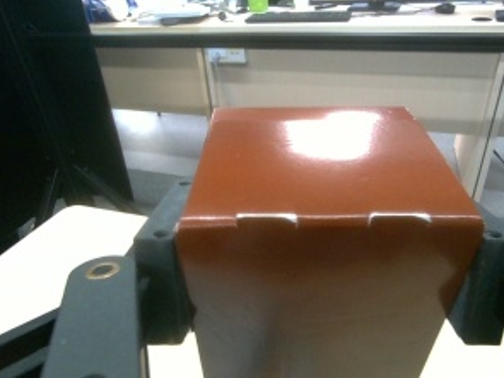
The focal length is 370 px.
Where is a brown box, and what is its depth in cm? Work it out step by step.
Pixel: (328, 236)
Edge pixels: (178, 242), (479, 242)
Size in pixels = 479 - 178 = 301 px
Real size ≈ 5.7 cm
Depth = focal length × real size / size in pixels = 370 × 5.7 / 301 = 7.0 cm
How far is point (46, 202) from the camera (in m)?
1.430
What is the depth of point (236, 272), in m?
0.073
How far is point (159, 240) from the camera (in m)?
0.069
